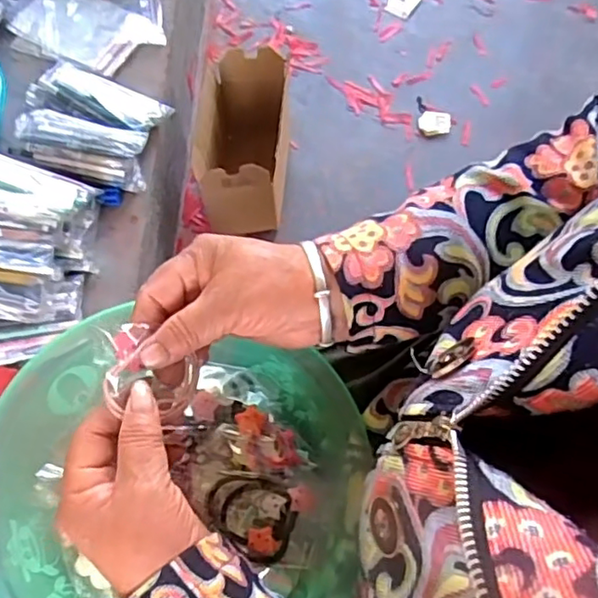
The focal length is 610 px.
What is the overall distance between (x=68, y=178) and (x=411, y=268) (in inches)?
22.25

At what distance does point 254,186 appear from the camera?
874 millimetres

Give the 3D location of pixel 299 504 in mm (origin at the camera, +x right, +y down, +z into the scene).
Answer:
(0, 134, 387)

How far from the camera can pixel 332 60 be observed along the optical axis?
1.155m

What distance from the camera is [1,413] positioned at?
0.369 meters

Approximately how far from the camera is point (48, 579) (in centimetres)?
36.1

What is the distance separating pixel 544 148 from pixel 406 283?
0.117m

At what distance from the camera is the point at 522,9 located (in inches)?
47.18

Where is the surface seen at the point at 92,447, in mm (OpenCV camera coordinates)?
(-106, 77, 303)

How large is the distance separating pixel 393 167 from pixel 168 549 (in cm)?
89.5

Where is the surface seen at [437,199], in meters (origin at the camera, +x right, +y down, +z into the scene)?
(0.078, -0.056, 0.355)

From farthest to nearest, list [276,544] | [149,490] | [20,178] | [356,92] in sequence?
[356,92]
[20,178]
[276,544]
[149,490]

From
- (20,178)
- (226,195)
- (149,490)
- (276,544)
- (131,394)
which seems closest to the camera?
(149,490)

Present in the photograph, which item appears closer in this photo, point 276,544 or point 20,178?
point 276,544

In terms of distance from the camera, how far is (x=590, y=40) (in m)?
1.153

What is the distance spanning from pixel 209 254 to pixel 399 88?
0.895 meters

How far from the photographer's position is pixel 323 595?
1.156 ft

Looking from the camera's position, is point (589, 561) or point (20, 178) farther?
point (20, 178)

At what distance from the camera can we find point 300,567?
0.379 metres

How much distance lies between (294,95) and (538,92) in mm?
425

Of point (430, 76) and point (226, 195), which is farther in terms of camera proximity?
point (430, 76)

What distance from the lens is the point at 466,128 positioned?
3.545 feet

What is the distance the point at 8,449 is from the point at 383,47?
40.82 inches
